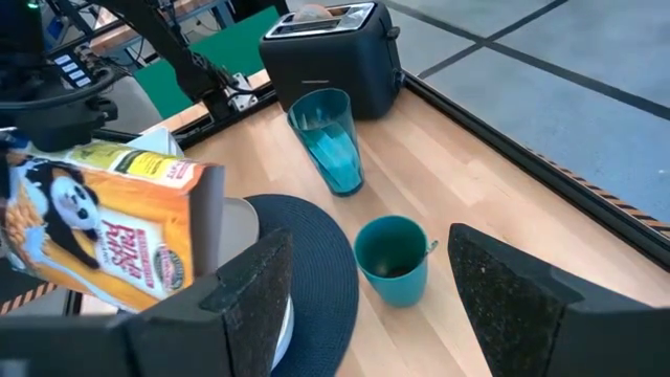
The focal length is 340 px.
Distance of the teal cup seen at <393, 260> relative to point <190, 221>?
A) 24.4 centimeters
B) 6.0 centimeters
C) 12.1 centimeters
A) 24.4 centimeters
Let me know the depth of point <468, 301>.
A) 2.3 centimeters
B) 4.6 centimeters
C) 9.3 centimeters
C) 9.3 centimeters
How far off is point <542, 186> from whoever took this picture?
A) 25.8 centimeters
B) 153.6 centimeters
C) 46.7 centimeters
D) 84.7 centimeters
C) 46.7 centimeters
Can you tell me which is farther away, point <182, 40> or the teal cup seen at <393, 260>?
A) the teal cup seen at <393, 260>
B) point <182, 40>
B) point <182, 40>
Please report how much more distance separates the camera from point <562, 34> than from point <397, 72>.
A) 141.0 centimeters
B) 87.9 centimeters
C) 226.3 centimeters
A) 141.0 centimeters
